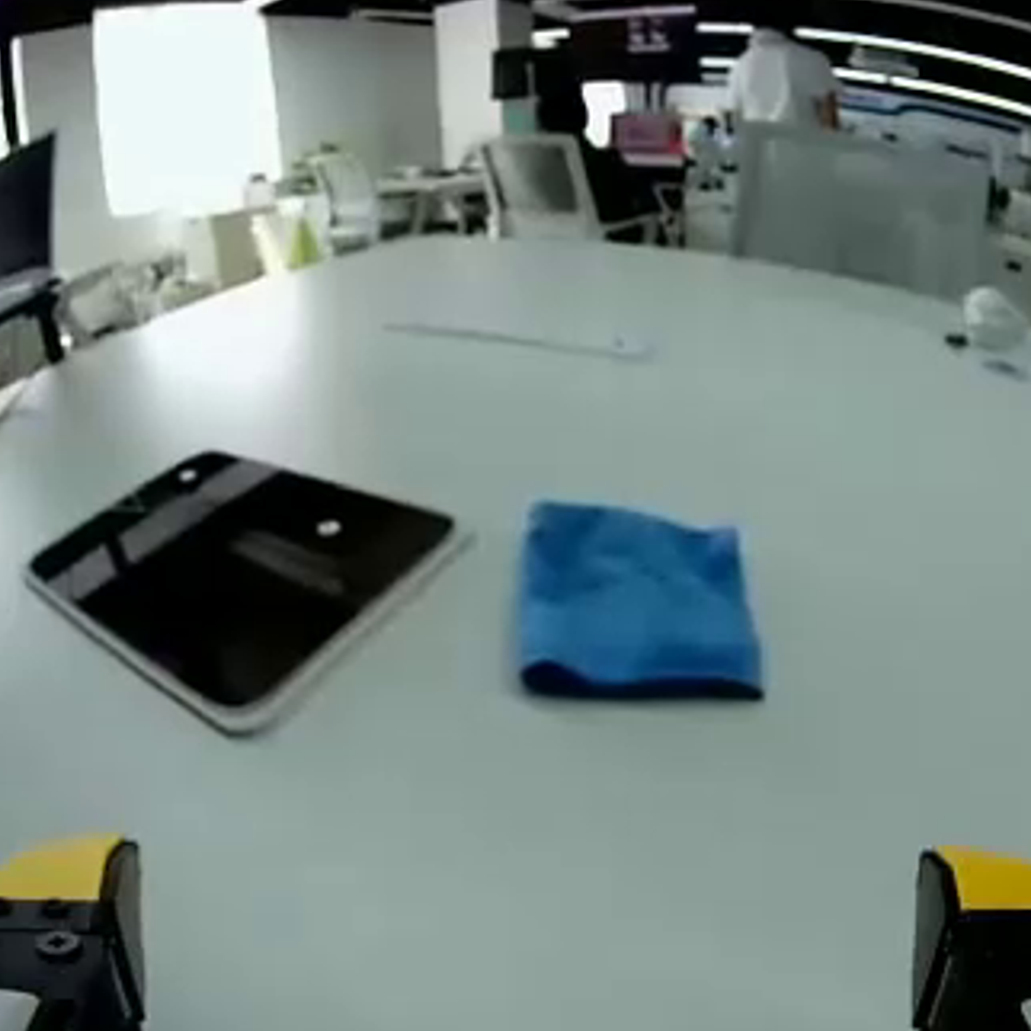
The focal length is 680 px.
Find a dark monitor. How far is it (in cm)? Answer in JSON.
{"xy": [4, 200], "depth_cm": 75.6}
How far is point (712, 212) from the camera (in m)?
2.41
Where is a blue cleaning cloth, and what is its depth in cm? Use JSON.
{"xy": [632, 600], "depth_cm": 27.3}
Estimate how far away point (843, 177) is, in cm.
89.6
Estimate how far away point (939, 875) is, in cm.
8.7
